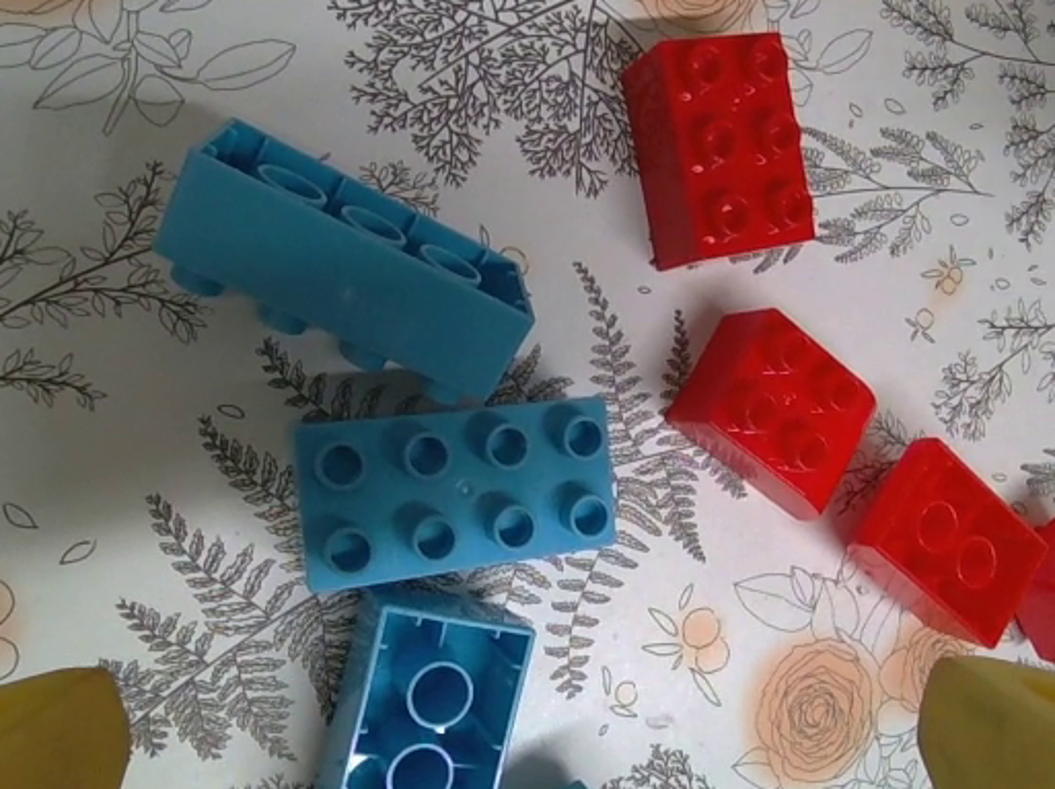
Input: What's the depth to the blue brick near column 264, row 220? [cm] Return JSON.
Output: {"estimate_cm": 13.1}
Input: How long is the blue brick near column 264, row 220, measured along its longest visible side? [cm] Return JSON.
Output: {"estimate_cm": 6.2}
